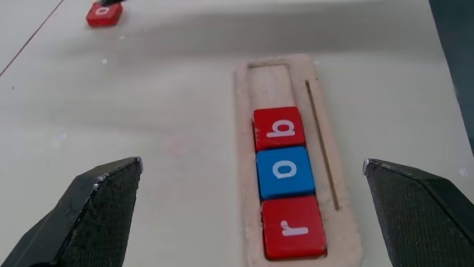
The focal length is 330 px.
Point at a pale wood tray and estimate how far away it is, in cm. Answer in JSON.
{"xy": [282, 81], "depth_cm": 24.1}
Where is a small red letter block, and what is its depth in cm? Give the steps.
Location: (278, 126)
Endpoints: (254, 130), (302, 124)
Apparent size = √((302 - 254)² + (130 - 124)²) = 48 px
Real size ≈ 3.0 cm
Distance from the camera = focal length × real size / apparent size = 330 × 3.0 / 48 = 20.6 cm
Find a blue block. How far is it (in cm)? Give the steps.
Location: (283, 168)
Endpoints: (258, 175), (310, 169)
Apparent size = √((310 - 258)² + (175 - 169)²) = 52 px
Real size ≈ 3.0 cm
Distance from the camera = focal length × real size / apparent size = 330 × 3.0 / 52 = 19.0 cm
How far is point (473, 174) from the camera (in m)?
0.186
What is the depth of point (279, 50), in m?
0.263
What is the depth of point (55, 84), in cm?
26.4
